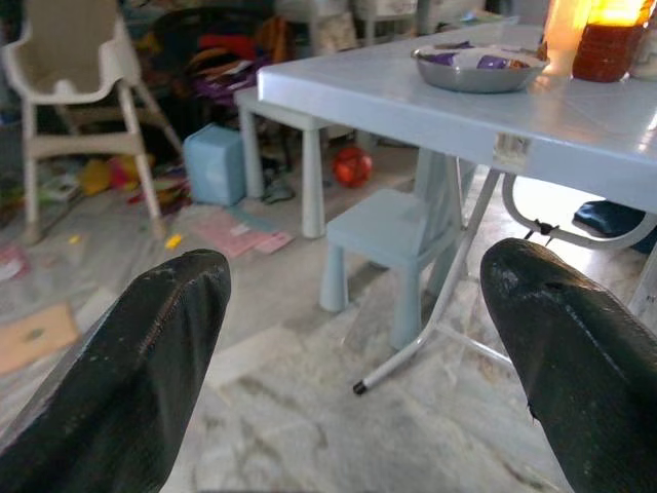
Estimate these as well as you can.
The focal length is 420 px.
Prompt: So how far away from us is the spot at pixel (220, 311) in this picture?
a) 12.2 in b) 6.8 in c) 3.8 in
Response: c) 3.8 in

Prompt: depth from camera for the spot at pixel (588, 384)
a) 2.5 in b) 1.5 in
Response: a) 2.5 in

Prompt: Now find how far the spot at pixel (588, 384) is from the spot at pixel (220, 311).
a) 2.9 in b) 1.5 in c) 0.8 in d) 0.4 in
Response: a) 2.9 in

